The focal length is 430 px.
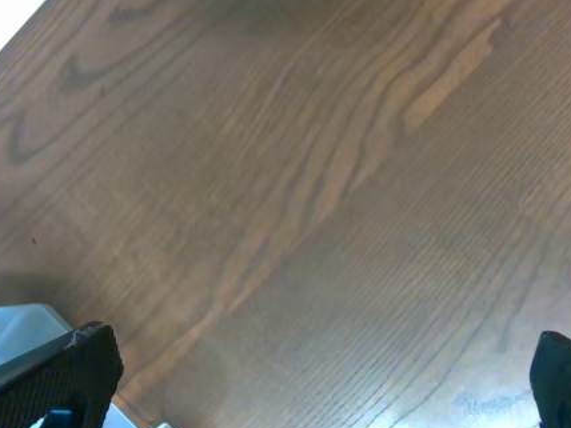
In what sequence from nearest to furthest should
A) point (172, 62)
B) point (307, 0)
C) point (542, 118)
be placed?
point (542, 118), point (307, 0), point (172, 62)

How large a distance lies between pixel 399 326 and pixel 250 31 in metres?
0.289

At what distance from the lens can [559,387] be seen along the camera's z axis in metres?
0.080

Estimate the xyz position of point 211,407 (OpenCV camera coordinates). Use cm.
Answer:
(-6.4, 17.0, 38.9)

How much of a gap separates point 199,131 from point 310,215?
0.127m

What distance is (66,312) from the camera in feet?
1.382

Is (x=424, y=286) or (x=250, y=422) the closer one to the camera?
(x=424, y=286)

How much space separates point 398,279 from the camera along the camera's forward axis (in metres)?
0.356

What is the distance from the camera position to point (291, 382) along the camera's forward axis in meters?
0.374

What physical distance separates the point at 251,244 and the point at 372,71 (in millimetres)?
184

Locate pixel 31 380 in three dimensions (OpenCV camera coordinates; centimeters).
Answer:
(-4.3, 2.8, 7.6)

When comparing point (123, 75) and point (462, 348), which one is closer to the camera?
point (462, 348)

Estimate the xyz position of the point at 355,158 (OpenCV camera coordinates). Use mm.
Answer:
(60, -48, 367)

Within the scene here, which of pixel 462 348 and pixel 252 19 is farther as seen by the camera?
pixel 252 19

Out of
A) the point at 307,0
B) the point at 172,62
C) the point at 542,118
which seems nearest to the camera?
the point at 542,118

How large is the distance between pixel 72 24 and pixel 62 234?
0.202 metres

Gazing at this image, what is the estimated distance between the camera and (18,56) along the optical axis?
0.440m

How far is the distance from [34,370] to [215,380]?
333mm

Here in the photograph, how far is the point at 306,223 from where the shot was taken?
37.4 cm

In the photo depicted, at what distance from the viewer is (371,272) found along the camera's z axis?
1.186 feet

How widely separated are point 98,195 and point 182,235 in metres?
0.092

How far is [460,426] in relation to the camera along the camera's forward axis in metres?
0.343

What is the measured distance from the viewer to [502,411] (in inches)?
13.24
